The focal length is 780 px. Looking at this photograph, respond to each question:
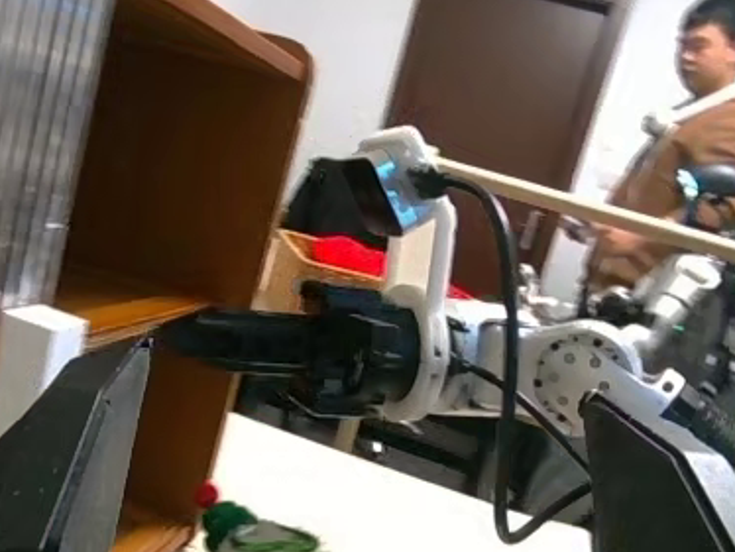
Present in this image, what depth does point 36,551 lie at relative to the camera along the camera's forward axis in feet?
0.213

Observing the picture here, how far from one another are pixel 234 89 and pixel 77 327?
23.5 centimetres

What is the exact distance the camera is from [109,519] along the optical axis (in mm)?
86

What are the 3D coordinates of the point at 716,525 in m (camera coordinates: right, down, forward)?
(0.036, 0.026, 0.080)

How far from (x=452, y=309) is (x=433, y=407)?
54 millimetres

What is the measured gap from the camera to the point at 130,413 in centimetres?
9.8

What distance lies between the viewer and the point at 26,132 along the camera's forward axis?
23.9cm

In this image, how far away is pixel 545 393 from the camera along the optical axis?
0.409 m

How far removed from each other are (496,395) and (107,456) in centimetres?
33.6

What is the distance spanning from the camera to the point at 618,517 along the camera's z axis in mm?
101

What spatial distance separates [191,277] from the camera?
47.8 cm

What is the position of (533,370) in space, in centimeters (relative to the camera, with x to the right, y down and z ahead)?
(8.7, 5.0, 41.2)

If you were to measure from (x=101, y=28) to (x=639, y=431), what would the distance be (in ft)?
0.762

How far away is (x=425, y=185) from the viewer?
0.373m

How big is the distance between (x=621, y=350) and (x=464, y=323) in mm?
81

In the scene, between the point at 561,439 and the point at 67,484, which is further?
the point at 561,439

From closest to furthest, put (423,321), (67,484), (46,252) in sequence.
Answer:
(67,484) < (46,252) < (423,321)

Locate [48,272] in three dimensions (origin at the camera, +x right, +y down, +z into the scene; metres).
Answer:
(-0.111, -0.001, 0.263)

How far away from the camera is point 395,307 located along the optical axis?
15.10 inches

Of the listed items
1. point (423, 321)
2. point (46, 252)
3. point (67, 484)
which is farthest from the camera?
point (423, 321)

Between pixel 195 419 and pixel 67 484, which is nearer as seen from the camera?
pixel 67 484

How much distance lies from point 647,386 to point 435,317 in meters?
0.115
